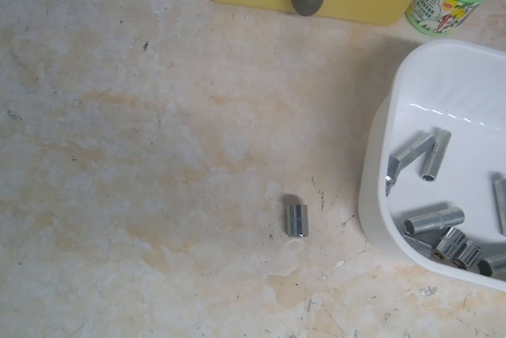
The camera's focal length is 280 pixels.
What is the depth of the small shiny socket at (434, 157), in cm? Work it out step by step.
Real size ≈ 4.8 cm
Edge pixels: (427, 180), (444, 130)
Size in pixels = √((444 − 427)² + (180 − 130)²) = 53 px
Distance = focal length × real size ÷ size in pixels = 280 × 4.8 ÷ 53 = 25.4 cm
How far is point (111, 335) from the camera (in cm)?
22.2
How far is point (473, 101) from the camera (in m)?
0.26
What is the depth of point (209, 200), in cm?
24.5
